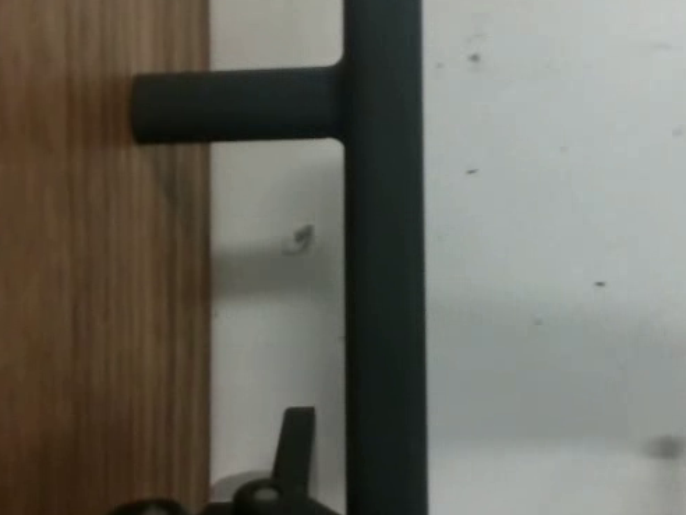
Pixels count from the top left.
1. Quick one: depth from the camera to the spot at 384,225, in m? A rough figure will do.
about 0.13 meters
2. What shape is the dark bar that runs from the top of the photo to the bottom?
It is a long, straight bar with a short arm sticking out to the left.
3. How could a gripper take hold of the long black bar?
Close the fingers around its sides.
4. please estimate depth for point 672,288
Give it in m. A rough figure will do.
about 0.22 meters
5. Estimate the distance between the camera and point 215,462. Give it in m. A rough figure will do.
about 0.23 meters
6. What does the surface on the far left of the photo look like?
It is brown with a vertical wood grain.
